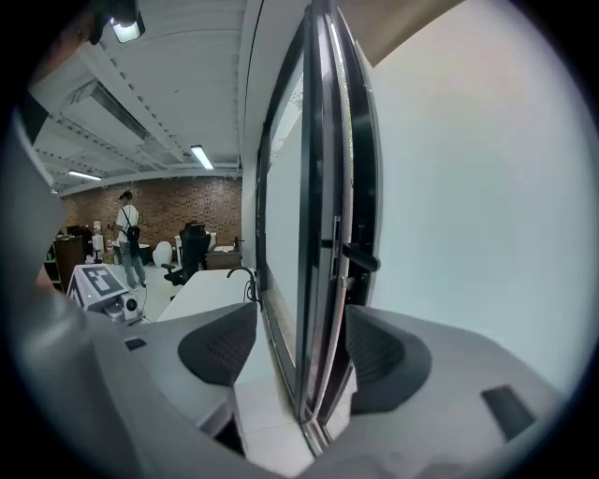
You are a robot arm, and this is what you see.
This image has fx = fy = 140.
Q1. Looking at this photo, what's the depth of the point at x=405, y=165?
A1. The photo places the point at x=405, y=165 at a depth of 19.6 cm.

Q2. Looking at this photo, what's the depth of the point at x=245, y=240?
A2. The photo places the point at x=245, y=240 at a depth of 263.7 cm.

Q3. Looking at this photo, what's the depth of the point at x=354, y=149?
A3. The photo places the point at x=354, y=149 at a depth of 28.8 cm.

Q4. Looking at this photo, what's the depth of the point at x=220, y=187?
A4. The photo places the point at x=220, y=187 at a depth of 323.2 cm.

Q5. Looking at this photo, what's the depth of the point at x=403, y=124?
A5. The photo places the point at x=403, y=124 at a depth of 18.2 cm.

